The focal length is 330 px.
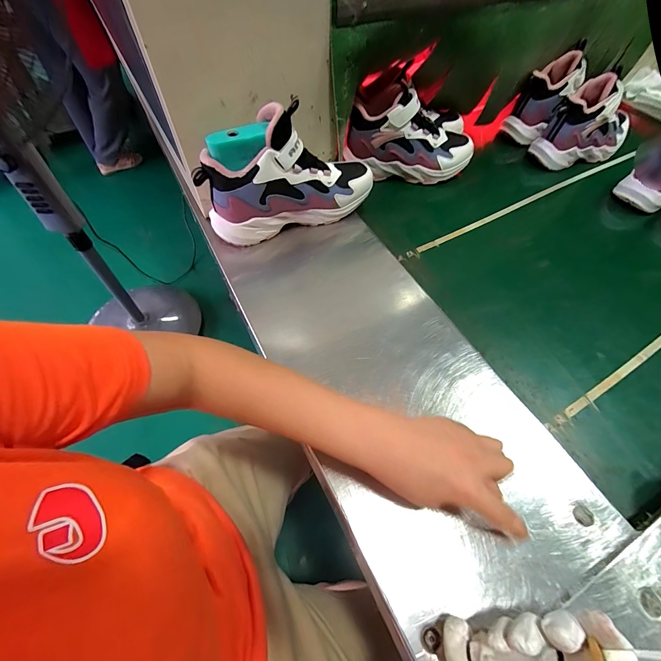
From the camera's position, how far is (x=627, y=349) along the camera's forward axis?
0.456 metres

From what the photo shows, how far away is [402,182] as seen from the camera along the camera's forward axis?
0.652 m

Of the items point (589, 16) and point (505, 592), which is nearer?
point (505, 592)

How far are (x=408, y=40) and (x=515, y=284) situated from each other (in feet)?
1.291

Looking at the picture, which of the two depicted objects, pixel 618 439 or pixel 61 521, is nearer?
pixel 61 521

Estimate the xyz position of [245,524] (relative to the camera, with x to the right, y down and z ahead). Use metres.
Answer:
(-0.114, 0.260, 0.450)

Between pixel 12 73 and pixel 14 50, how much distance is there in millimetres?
170

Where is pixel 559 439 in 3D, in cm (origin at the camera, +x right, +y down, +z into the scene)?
(27.0, 12.8, 39.0)

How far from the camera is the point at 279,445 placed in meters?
0.554

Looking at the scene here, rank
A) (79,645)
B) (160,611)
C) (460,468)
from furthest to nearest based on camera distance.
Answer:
1. (460,468)
2. (160,611)
3. (79,645)

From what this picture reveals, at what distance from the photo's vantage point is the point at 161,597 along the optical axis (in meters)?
0.207

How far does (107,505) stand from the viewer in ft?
0.644

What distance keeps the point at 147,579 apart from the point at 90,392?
11.9 centimetres

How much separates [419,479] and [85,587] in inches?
8.71

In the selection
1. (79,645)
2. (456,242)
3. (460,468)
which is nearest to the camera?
(79,645)

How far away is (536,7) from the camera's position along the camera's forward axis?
53.0 centimetres

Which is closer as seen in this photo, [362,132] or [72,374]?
[72,374]

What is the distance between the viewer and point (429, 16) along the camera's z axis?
0.461 metres

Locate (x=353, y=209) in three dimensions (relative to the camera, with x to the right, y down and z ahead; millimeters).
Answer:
(38, -195, 538)

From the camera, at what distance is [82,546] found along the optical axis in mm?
176

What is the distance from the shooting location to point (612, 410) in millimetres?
412

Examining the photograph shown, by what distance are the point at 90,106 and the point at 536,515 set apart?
2201 mm

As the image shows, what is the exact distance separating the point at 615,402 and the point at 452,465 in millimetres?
300
